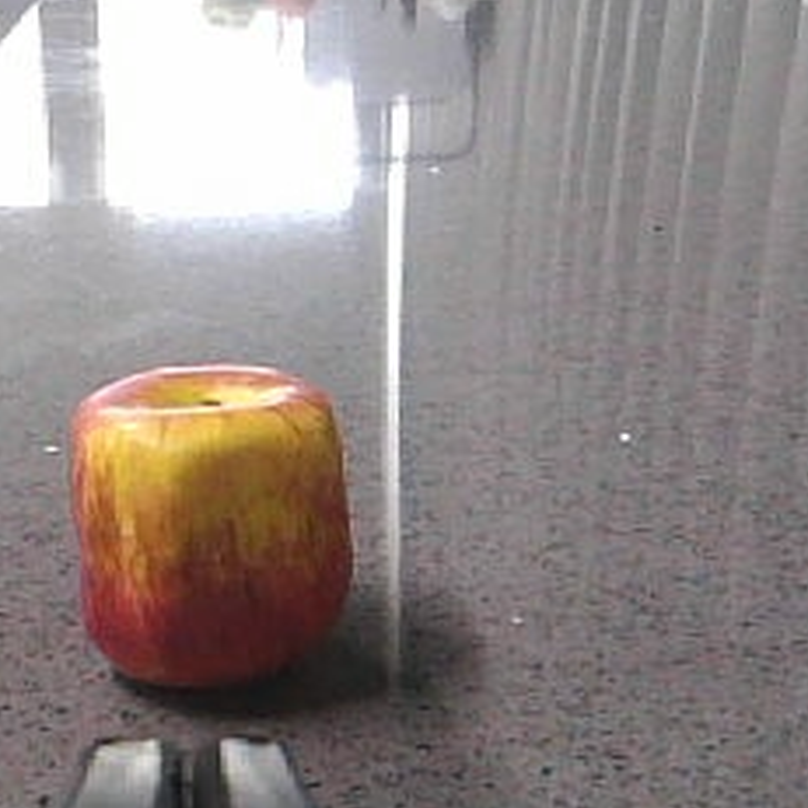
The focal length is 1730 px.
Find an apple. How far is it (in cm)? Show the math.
Location: (211, 533)
Edges: (200, 369), (225, 686)
Size in the image = √((225 − 200)² + (686 − 369)²) = 318 px
True size ≈ 7.4 cm
Distance from the camera = focal length × true size / size in the image = 1730 × 7.4 / 318 = 40.3 cm
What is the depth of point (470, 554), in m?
0.459
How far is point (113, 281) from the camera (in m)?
0.736
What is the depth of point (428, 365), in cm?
61.1
